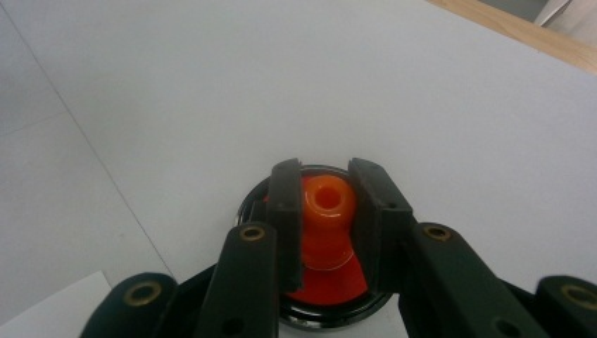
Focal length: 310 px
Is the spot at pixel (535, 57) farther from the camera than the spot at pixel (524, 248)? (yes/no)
yes
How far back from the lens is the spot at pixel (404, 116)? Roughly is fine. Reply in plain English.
0.18m or so.
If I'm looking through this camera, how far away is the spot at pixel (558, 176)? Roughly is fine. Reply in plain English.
Looks like 0.16m.
